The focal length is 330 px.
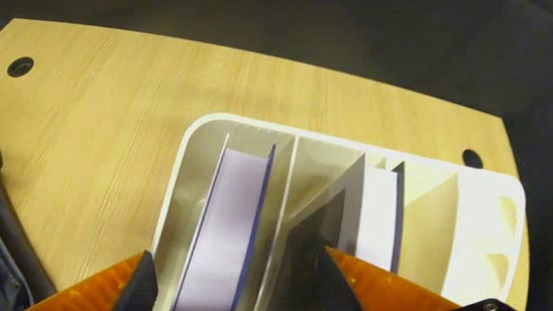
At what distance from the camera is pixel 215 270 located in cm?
15.7

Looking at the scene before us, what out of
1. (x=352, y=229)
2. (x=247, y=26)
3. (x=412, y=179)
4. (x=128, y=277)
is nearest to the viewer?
(x=128, y=277)

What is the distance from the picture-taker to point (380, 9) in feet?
1.363

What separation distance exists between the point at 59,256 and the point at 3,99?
0.346 metres

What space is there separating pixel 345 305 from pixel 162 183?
342 millimetres

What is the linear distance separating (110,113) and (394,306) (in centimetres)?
47.2

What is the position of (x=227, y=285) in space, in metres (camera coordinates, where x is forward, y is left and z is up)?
(0.154, 0.023, -0.076)

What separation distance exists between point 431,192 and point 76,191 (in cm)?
43.2

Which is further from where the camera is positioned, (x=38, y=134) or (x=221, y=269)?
(x=38, y=134)

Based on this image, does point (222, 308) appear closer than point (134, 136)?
Yes

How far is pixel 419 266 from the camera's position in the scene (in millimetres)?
287

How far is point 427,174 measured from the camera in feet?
0.978

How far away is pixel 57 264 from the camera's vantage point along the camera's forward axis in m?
0.320

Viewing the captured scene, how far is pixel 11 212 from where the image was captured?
11.86 inches

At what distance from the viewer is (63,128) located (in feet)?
1.362

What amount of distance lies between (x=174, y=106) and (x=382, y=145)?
0.335m

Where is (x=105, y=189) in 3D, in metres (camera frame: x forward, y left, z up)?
(0.385, 0.224, -0.055)

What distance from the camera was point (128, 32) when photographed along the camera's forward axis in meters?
0.538

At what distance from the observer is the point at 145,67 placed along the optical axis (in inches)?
19.76

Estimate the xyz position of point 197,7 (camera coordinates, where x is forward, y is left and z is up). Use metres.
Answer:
(0.462, 0.122, 0.271)

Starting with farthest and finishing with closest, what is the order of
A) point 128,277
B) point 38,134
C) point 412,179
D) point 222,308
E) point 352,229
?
point 38,134 > point 412,179 > point 352,229 > point 222,308 > point 128,277

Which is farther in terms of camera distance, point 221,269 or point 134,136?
point 134,136

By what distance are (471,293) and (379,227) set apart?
17.9cm
